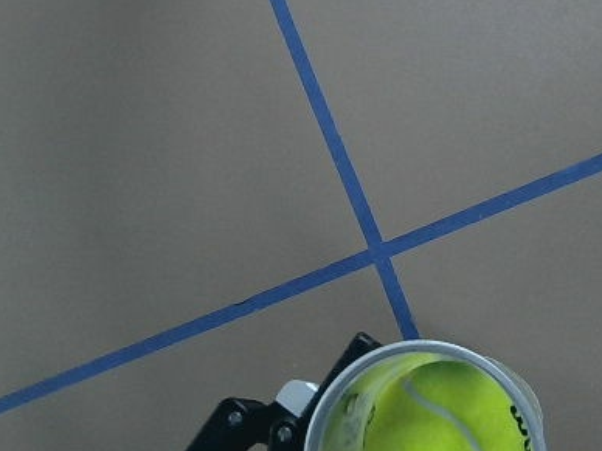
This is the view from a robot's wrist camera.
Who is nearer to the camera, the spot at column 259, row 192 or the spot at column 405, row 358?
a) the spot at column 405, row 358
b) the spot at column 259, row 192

a

